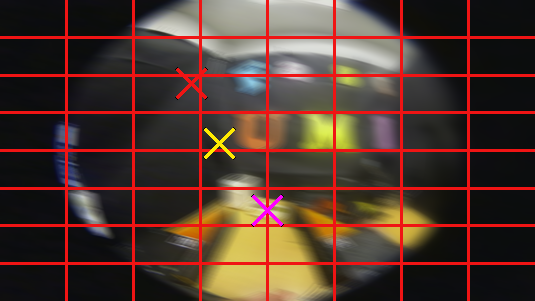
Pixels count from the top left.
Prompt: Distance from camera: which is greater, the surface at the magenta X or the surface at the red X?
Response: the surface at the red X

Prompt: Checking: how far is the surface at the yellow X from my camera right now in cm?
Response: 88.1 cm

